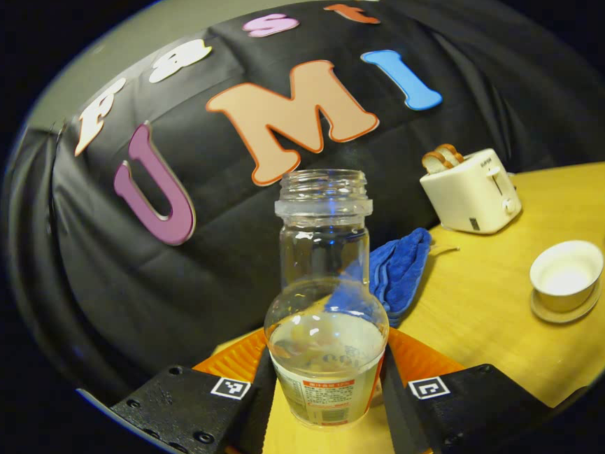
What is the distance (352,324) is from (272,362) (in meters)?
0.052

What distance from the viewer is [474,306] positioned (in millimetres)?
203

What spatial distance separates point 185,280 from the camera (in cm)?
48.6

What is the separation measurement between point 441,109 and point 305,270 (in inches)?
26.60

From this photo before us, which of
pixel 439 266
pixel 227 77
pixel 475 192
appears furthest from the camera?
pixel 227 77

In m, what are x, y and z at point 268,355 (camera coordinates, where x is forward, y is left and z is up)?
(0.100, 0.020, -0.076)

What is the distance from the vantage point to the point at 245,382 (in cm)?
7.0

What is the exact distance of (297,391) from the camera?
87mm

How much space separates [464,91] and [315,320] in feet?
2.662

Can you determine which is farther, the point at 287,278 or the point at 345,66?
the point at 345,66

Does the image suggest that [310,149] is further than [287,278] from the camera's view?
Yes

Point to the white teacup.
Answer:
(566, 275)

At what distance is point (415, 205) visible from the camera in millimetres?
487

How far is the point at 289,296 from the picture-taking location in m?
0.096

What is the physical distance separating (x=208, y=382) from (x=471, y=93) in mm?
882

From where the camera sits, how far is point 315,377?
0.079 m

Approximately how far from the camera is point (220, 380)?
67 mm

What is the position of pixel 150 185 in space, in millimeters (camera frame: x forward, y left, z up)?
(446, 373, 115)
